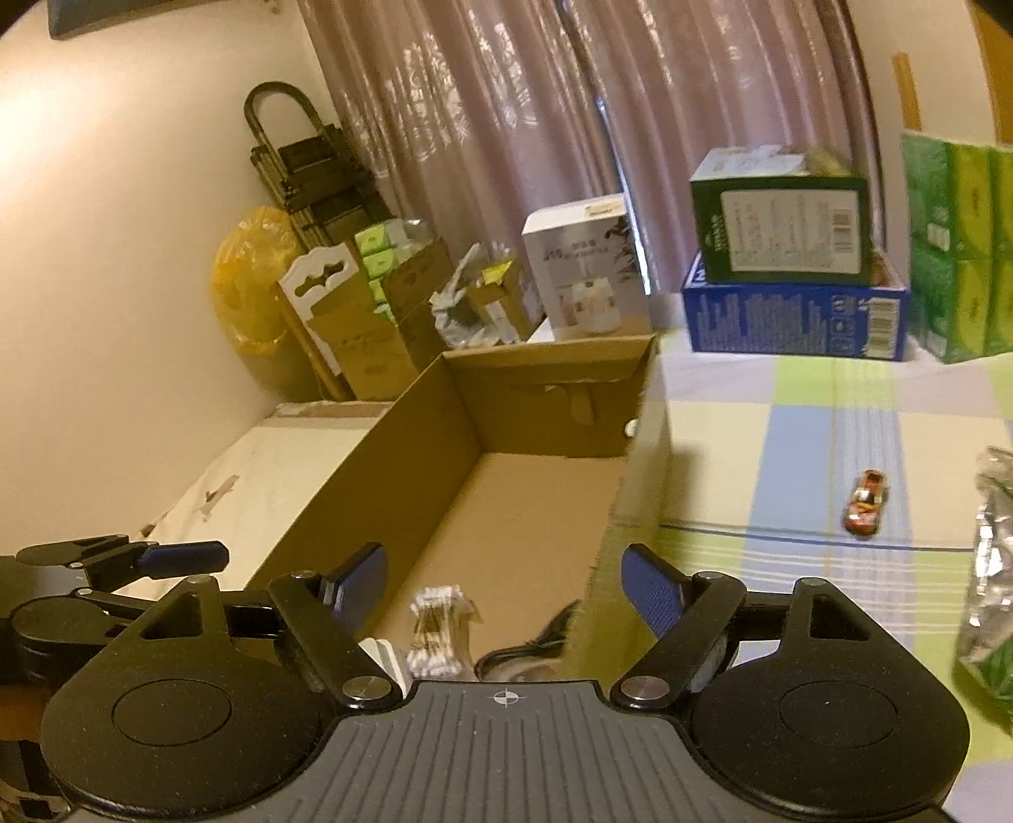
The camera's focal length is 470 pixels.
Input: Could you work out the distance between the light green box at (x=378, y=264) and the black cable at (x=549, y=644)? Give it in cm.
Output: about 137.2 cm
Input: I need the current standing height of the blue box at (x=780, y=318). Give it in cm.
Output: about 8.8 cm
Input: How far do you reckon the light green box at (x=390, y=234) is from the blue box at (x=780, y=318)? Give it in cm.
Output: about 123.2 cm
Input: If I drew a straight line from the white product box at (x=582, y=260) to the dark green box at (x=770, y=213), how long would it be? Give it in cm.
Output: about 24.0 cm
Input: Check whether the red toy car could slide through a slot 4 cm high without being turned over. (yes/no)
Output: yes
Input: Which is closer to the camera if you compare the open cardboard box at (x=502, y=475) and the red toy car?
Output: the red toy car
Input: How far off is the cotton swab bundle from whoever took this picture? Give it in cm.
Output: about 31.9 cm
